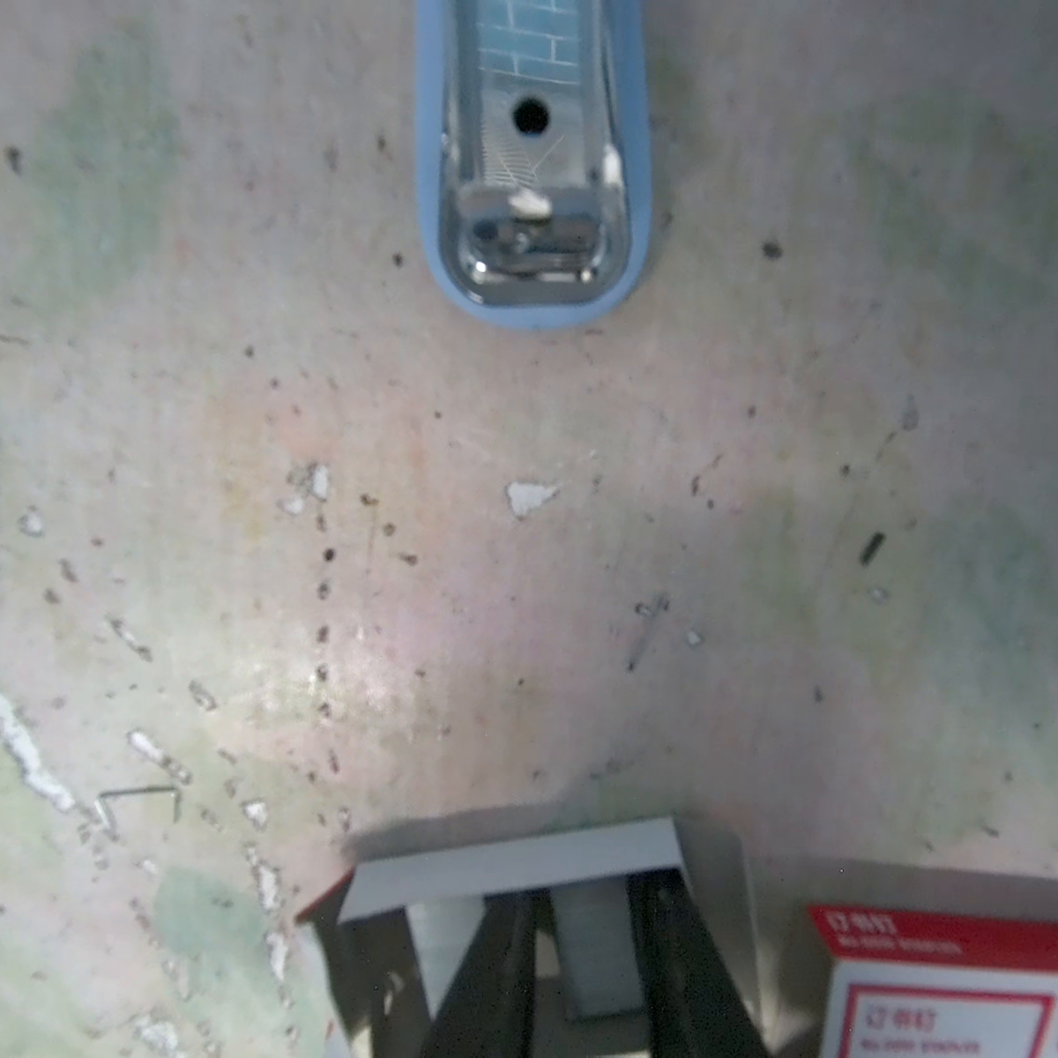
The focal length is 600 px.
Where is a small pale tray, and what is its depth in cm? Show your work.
Pixel: (517, 861)
Edges: (324, 981), (754, 921)
Size in the image = √((754 - 324)² + (981 - 921)²) = 434 px
Real size ≈ 7.0 cm
Depth = focal length × real size / size in the image = 600 × 7.0 / 434 = 9.7 cm
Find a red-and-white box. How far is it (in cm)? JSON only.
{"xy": [993, 989], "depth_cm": 8.7}
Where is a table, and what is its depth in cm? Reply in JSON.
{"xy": [636, 548], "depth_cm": 8.7}
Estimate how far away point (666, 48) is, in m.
0.074
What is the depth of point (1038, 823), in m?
0.096
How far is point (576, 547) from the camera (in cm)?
8.7
